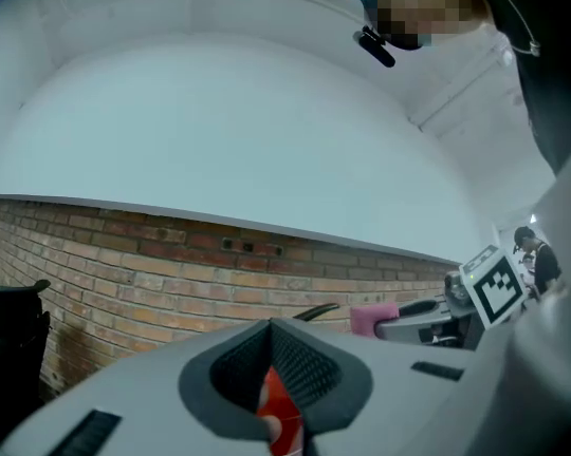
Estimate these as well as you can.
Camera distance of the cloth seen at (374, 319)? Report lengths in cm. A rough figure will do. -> 18
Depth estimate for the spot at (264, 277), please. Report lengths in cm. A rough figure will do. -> 56
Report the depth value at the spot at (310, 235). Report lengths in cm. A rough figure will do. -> 56
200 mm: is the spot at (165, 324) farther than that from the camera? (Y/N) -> Y
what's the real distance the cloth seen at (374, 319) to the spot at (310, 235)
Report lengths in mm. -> 389
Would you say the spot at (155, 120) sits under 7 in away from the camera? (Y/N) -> N
